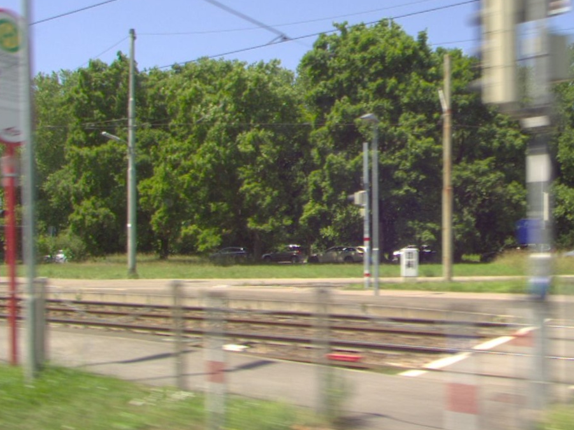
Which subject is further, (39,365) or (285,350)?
(285,350)

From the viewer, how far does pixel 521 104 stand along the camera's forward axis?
201 inches

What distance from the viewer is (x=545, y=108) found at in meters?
4.68

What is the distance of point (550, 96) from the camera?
4785 mm

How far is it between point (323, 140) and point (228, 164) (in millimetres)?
6672

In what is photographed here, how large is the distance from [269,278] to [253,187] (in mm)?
14953

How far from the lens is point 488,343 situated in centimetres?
855

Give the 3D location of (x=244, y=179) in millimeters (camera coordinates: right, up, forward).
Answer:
(-2868, 2429, 46989)

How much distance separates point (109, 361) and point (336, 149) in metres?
36.1

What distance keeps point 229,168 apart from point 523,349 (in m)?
40.5

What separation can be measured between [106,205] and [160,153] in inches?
221

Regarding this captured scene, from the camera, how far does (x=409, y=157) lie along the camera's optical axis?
38162mm

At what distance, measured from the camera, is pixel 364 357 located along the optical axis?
881 centimetres

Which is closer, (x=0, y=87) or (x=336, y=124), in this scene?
(x=0, y=87)

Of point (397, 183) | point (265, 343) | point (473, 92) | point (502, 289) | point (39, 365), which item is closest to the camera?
point (473, 92)

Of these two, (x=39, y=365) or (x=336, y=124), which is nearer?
(x=39, y=365)

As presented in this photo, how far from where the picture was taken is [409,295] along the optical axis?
1615 cm

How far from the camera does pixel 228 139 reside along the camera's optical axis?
139ft

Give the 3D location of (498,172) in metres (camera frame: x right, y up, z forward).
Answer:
(12.90, 2.56, 36.89)

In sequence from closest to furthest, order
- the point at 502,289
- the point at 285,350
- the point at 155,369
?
the point at 155,369, the point at 285,350, the point at 502,289

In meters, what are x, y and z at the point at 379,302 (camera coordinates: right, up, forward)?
(2.07, -1.88, 13.81)

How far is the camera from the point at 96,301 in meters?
18.4

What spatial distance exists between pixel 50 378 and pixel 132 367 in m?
1.24
